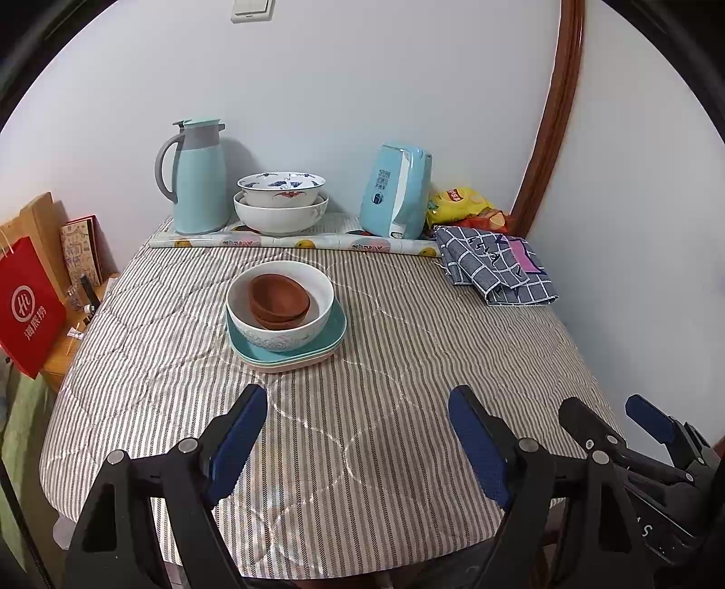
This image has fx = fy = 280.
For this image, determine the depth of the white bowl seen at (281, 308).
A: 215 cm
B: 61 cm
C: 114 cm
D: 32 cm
D
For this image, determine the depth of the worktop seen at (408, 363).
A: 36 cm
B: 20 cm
A
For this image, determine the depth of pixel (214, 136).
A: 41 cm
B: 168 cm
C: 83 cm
A
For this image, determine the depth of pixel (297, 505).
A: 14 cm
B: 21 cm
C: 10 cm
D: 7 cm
B
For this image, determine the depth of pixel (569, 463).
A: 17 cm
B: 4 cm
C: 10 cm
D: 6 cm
D
